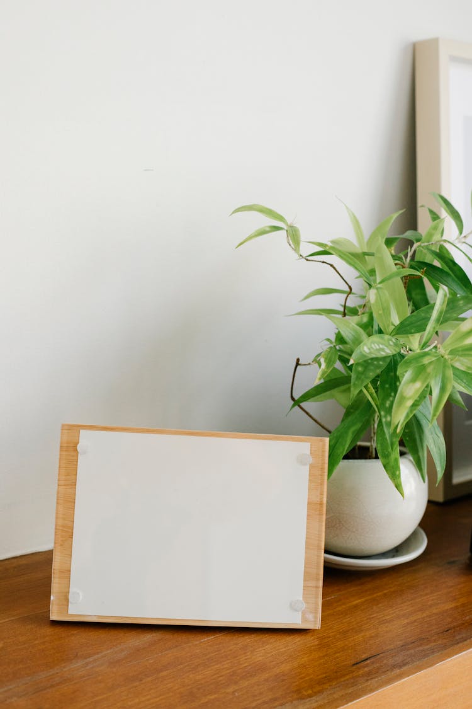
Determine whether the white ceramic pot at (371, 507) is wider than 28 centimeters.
no
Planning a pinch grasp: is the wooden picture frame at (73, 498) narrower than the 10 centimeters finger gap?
no
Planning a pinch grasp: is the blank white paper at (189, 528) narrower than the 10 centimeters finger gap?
no
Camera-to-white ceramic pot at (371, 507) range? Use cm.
105.9 centimeters
